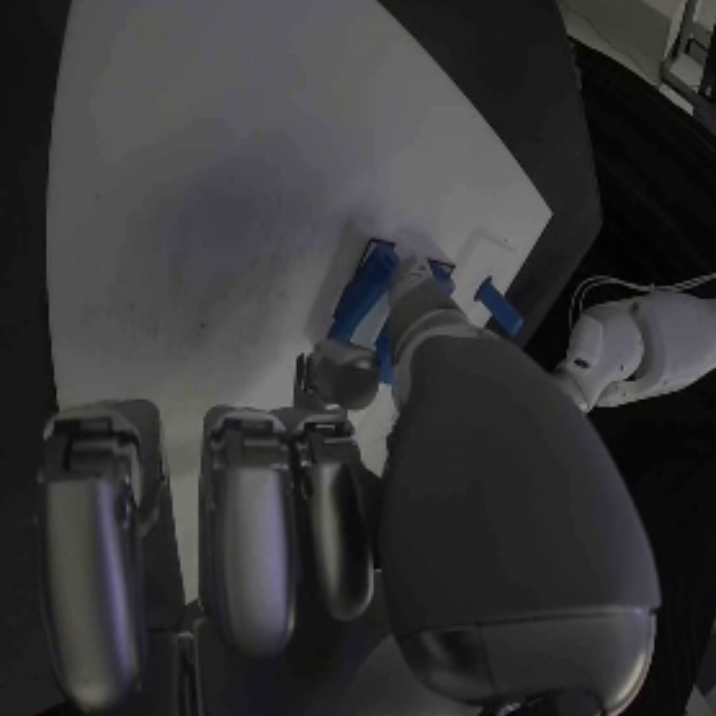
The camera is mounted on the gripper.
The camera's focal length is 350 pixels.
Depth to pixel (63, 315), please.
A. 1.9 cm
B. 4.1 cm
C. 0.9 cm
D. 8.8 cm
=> D. 8.8 cm
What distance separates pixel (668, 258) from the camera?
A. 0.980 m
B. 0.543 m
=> A. 0.980 m
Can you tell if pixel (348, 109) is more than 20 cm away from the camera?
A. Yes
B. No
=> B. No
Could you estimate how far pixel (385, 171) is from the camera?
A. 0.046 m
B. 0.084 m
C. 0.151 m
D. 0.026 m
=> C. 0.151 m
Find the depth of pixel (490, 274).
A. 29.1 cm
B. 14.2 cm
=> A. 29.1 cm
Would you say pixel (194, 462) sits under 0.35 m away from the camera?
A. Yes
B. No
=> A. Yes
